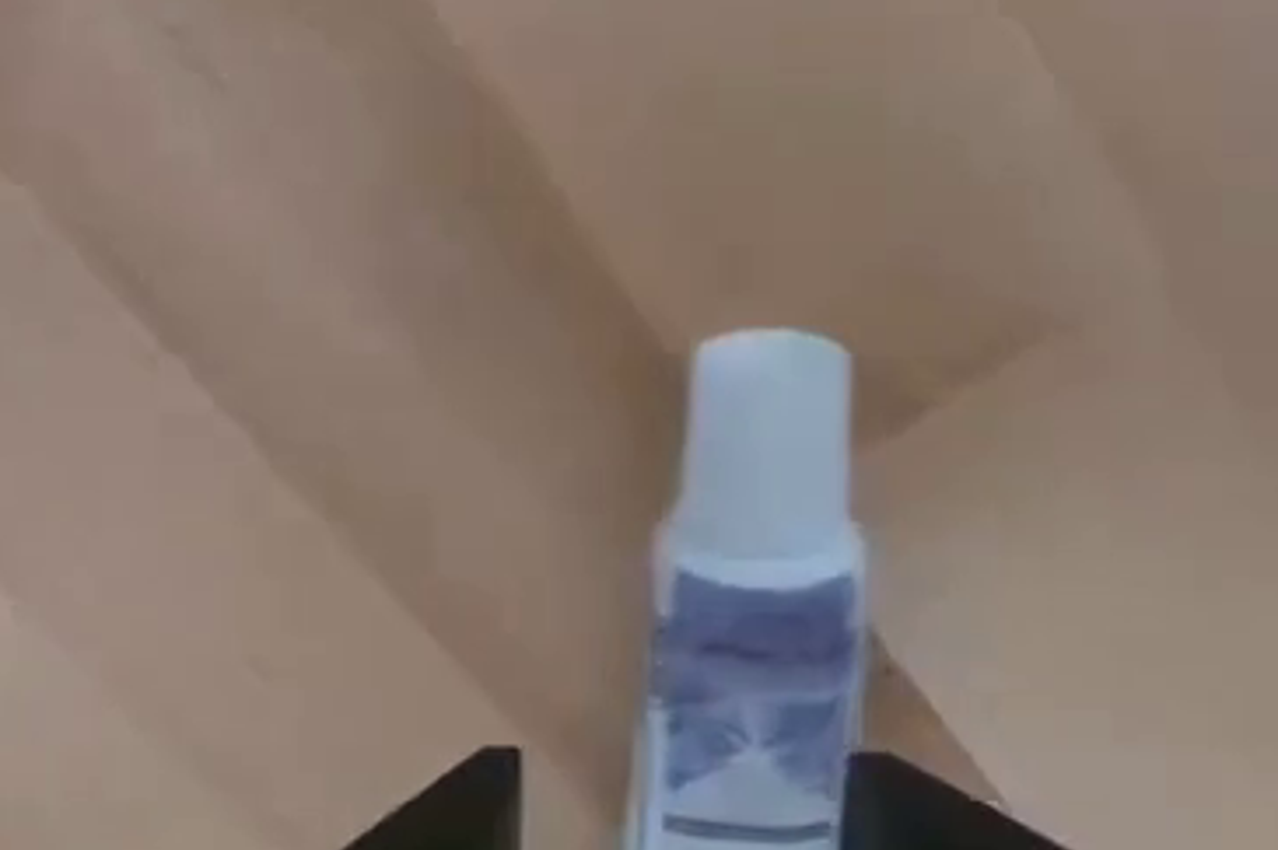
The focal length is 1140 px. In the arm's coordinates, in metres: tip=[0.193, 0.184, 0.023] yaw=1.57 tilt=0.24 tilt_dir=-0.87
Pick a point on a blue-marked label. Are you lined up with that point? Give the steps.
Blue-marked label: at (744, 760)
Where the gripper would land: (726, 667)
Error right in the picture ≈ 0.003 m
Error up in the picture ≈ -0.013 m
Picture right, in the arm's axes = (cos(yaw), sin(yaw)) = (cos(1.57), sin(1.57)) = (0.001, 1.000)
Picture up, in the arm's axes = (-sin(yaw), cos(yaw)) = (-1.000, 0.001)
Move = error right × picture right + error up × picture up = 0.003 × (0.001, 1.000) + (-0.013) × (-1.000, 0.001) = (0.013, 0.003) m
Goal = tip + move = (0.193, 0.184) + (0.013, 0.003) = (0.206, 0.187) m
Length of the move = √(0.013² + 0.003²) = 0.013 m
Lined up (within 0.02 m)? 0.013 < 0.02, so yes
